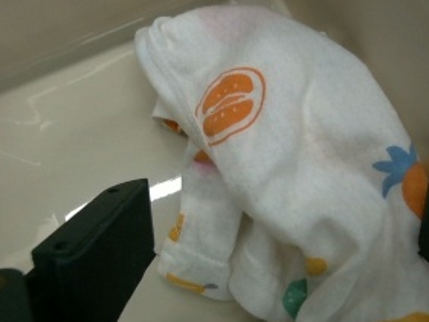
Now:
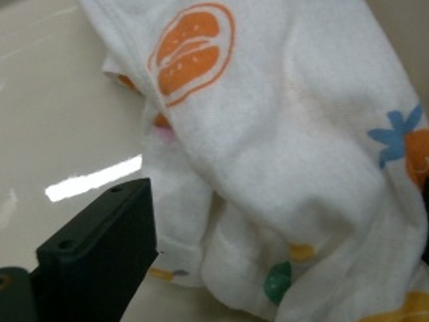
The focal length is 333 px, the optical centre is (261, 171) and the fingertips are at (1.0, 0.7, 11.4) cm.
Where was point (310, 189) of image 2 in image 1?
[323, 212]
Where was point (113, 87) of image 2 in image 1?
[158, 129]
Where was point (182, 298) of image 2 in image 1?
[214, 310]
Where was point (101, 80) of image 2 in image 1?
[148, 123]
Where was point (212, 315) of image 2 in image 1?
out of view
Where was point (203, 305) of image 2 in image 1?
[232, 318]
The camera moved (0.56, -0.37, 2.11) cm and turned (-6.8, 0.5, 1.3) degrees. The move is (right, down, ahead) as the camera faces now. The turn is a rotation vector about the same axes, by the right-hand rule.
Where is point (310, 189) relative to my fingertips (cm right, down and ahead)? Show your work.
Match in image 1: (323, 212)
Lens distortion: small
Corrected for the turn = (323, 212) rotated by (6.8, -0.5, -1.3) degrees = (320, 171)
Disparity in y = 171 - 189 = -18 px
Pixels from centre = 171 - 171 = 0 px
Depth = (focal length × move down - pixels from centre × move ahead) / disparity = (333 × (-0.37) - 0 × 2.11) / (-18) = (-123.21 - 0) / (-18) = -123.21 / (-18) = 6.8 cm
Right of the camera = (x - centre x) × depth / focal length = (310 - 261) × 6.8 / 333 = 1.0 cm
Down from the camera = (y - centre y) × depth / focal length = (189 - 171) × 6.8 / 333 = 0.4 cm
From the fingertips = (right, down, depth) - fingertips = (1.0, 0.4, 6.8) - (1.0, 0.7, 11.4) = (0.0, -0.3, -4.6) cm
If I closed now, would that point be between the fingertips? maybe
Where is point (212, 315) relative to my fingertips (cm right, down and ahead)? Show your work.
Match in image 1: out of view, so can't triangulate
Estimated depth ≈ 13.5 cm
Right of the camera = (x - centre x) × depth / focal length = (212 - 261) × 13.5 / 333 = -2.0 cm
Down from the camera = (y - centre y) × depth / focal length = (315 - 171) × 13.5 / 333 = 5.8 cm
From the fingertips = (right, down, depth) - fingertips = (-2.0, 5.8, 13.5) - (1.0, 0.7, 11.4) = (-3.0, 5.1, 2.1) cm
If I closed now, would that point be between the fingertips? no
